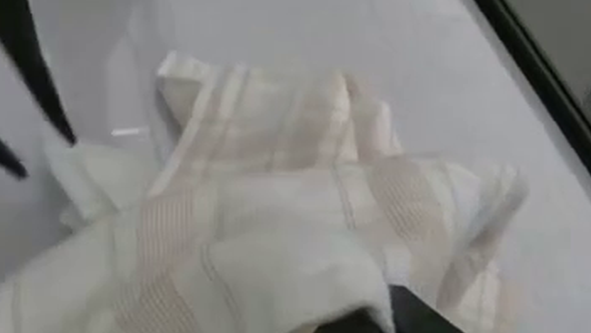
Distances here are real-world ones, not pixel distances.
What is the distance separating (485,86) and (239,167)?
25.9cm

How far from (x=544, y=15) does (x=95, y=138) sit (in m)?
2.162

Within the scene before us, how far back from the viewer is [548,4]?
2.178m

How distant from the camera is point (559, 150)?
1.493ft

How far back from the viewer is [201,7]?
17.66 inches

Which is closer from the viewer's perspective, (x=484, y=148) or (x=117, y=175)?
(x=117, y=175)

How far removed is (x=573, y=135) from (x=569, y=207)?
77mm

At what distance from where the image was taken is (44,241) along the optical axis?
30.8cm

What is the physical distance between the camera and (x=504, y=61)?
50.7 centimetres

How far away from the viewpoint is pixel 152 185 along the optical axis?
1.061 ft

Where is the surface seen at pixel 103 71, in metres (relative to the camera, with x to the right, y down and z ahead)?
(-0.130, -0.064, 0.388)

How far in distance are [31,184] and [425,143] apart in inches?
10.75

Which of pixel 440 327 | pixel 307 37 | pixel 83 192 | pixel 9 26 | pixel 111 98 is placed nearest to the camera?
pixel 440 327

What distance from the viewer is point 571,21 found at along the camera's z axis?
214.8 centimetres

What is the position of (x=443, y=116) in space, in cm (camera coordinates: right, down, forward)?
(12.2, -4.0, 44.4)

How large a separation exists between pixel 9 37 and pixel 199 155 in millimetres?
133

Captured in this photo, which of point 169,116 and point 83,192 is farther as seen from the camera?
point 169,116

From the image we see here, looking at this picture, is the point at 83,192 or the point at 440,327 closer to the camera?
the point at 440,327

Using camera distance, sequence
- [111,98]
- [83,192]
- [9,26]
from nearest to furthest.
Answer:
[9,26] → [83,192] → [111,98]

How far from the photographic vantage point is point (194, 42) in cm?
42.5

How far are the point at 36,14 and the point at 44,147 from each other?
119mm

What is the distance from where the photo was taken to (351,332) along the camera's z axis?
78 millimetres

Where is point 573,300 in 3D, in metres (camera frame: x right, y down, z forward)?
(0.198, 0.095, 0.368)
